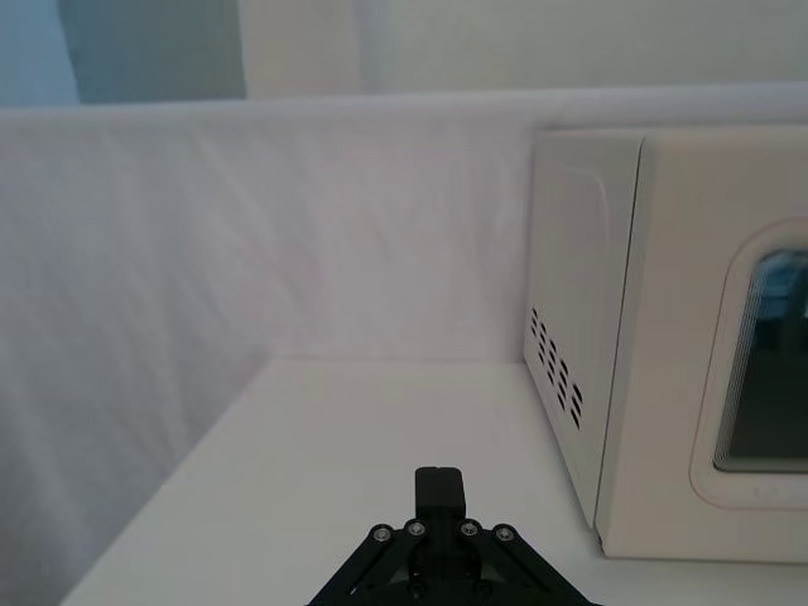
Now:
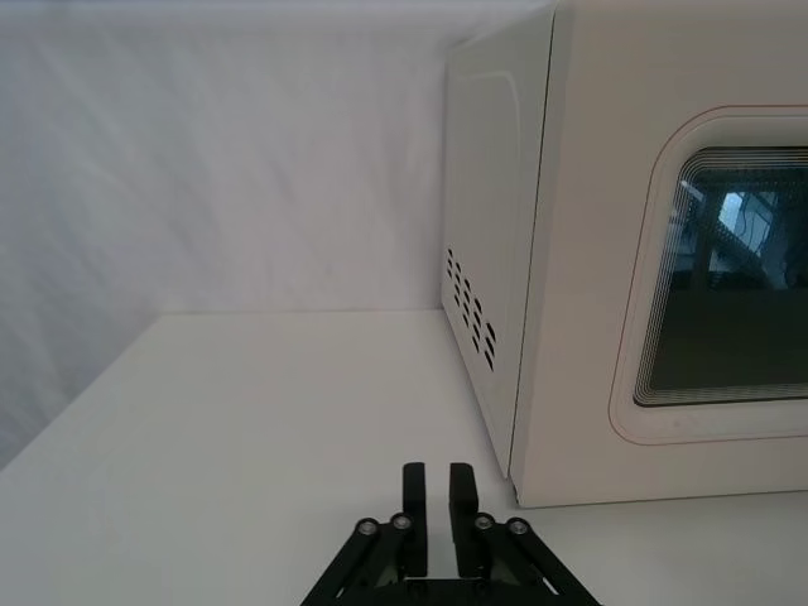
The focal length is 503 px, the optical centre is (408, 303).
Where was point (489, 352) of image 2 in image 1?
[575, 412]
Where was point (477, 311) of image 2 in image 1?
[563, 372]
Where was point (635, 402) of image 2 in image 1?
[715, 467]
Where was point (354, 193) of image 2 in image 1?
[446, 256]
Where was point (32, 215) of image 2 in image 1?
[175, 271]
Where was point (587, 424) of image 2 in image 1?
[669, 485]
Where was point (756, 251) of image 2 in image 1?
out of view
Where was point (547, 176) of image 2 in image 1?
[634, 273]
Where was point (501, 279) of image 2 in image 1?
[589, 349]
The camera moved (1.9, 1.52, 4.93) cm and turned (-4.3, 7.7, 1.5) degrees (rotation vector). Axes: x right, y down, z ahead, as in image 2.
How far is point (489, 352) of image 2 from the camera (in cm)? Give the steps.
Same point in image 1: (575, 412)
Lens distortion: small
With the camera's turn undone = (575, 412) rotated by (4.3, -7.7, -1.5) degrees = (503, 367)
Shift in y = 367 - 352 = 15 px
Pixels from centre = 367 - 303 = 64 px
Depth = (focal length * move down - pixels from centre * move ahead) / shift = (503 * 1.52 - 64 * 4.93) / 15 = (764.56 - 315.52) / 15 = 449.04 / 15 = 29.9 cm
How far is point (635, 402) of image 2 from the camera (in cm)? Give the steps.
Same point in image 1: (715, 467)
Lens distortion: small
With the camera's turn undone = (715, 467) rotated by (4.3, -7.7, -1.5) degrees = (627, 410)
Shift in x = 627 - 635 = -8 px, too small to triangulate
Estimated depth ≈ 24.0 cm
